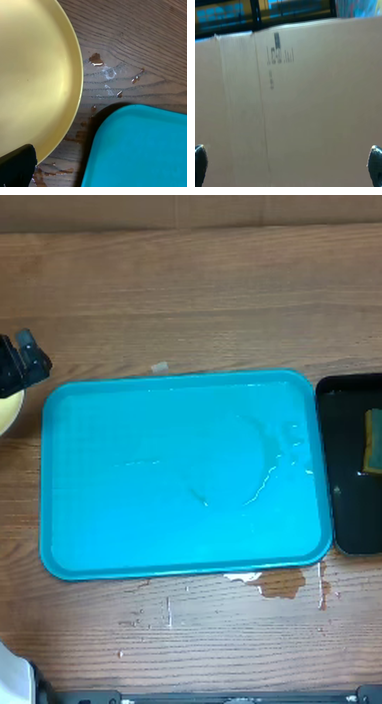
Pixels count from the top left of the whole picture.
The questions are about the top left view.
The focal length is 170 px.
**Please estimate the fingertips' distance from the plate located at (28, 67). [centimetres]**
About 12.2 cm straight-line.

